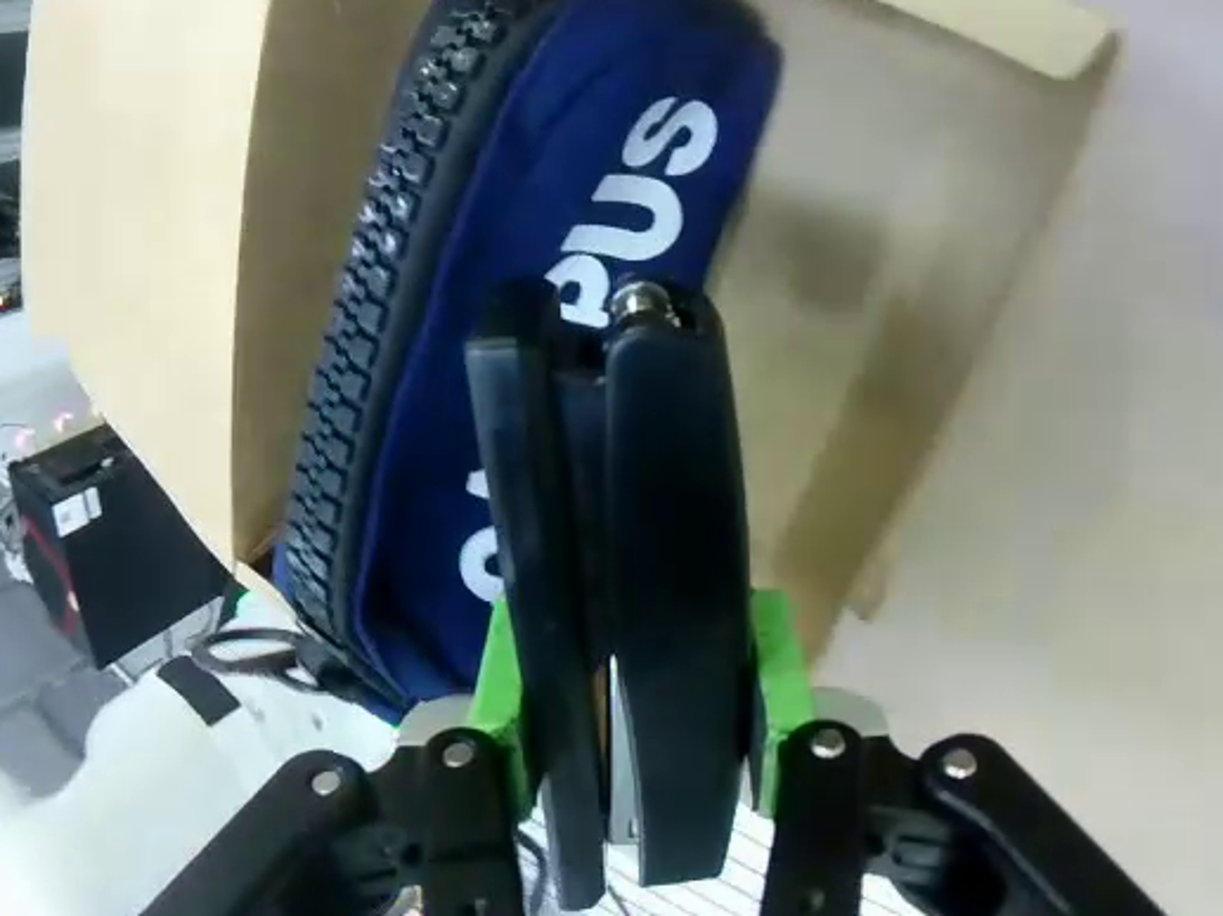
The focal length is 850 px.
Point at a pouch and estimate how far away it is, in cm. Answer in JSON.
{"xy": [554, 200], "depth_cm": 18.6}
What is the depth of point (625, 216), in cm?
20.9
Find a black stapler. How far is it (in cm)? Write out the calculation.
Location: (635, 531)
Opposite edges: (508, 602), (749, 568)
Apparent size = sqrt((749 - 508)^2 + (602 - 568)^2) = 243 px
Real size ≈ 3.4 cm
Depth = focal length * real size / apparent size = 850 * 3.4 / 243 = 11.9 cm
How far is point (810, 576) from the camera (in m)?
0.263
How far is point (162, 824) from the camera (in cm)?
36.1
